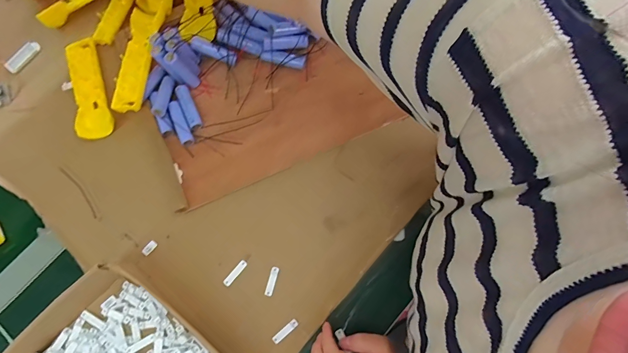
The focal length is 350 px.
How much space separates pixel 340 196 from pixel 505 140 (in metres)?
0.30

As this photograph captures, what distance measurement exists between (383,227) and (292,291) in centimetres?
14.9

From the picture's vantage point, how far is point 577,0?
0.17 metres

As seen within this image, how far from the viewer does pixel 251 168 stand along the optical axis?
48.7 centimetres

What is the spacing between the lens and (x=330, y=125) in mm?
485

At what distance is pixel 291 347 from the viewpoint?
0.45 metres

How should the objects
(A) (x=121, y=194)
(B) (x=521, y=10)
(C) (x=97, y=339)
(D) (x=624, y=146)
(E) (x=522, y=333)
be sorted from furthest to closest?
(A) (x=121, y=194), (C) (x=97, y=339), (E) (x=522, y=333), (B) (x=521, y=10), (D) (x=624, y=146)

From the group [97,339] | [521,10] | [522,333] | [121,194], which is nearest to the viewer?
[521,10]

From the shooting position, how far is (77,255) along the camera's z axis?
1.581 ft

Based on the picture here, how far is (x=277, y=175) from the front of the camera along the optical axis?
0.48 metres

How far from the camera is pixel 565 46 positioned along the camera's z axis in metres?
0.17

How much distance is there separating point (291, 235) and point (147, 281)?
0.656 feet

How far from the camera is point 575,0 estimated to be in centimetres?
17.1

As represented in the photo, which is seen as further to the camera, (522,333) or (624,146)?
(522,333)

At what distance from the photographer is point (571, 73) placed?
0.544ft

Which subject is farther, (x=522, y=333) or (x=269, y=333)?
(x=269, y=333)

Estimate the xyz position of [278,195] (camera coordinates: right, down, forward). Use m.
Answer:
(-0.049, 0.027, 0.480)

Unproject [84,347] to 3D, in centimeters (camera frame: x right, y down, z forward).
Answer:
(-28.8, 21.5, 43.8)

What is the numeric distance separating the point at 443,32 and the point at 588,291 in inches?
6.33

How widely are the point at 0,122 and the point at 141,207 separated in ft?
0.88

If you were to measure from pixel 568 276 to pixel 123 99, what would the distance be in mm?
511

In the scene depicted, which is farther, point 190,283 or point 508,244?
point 190,283

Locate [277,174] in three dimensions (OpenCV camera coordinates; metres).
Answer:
(-0.051, -0.002, 0.484)
